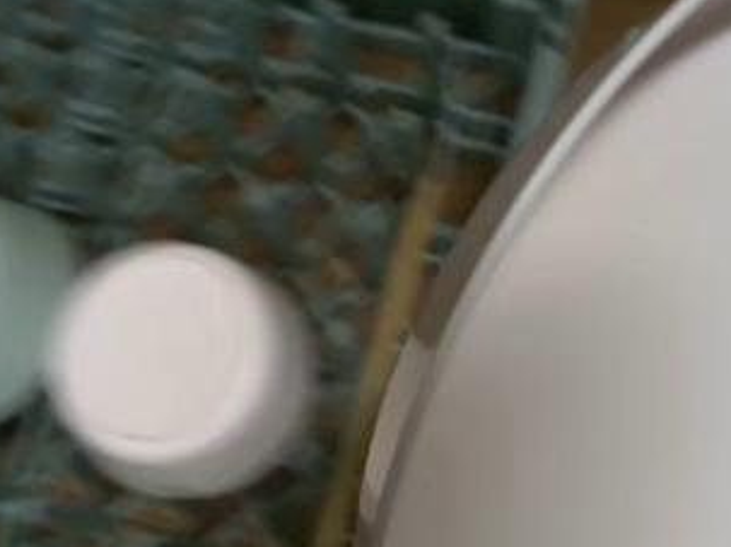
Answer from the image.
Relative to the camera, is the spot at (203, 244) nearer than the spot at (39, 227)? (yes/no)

No

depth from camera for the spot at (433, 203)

~42.7 centimeters

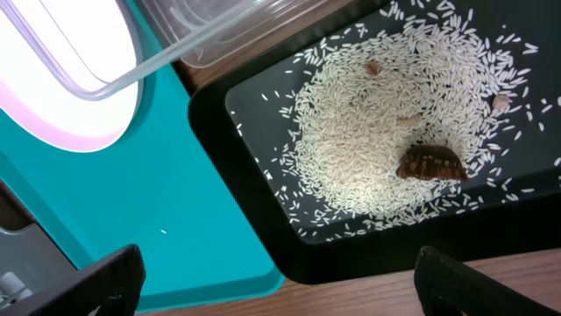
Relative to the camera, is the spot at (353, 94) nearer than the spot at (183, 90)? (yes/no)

Yes

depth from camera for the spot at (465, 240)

~21.7 centimeters

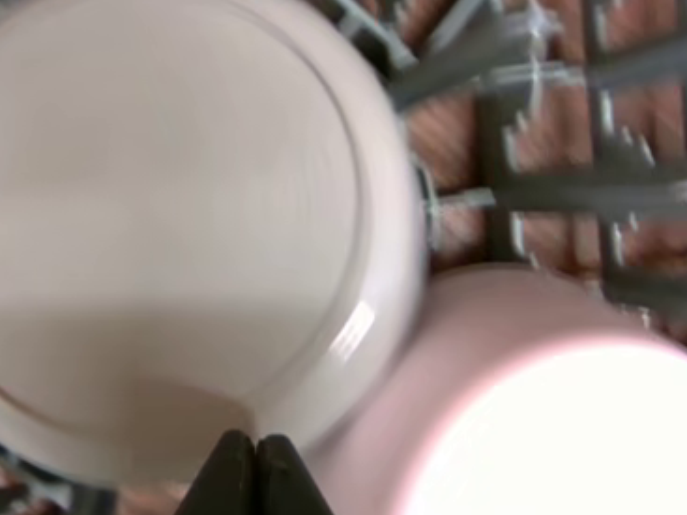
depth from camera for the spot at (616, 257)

~22.4 centimeters

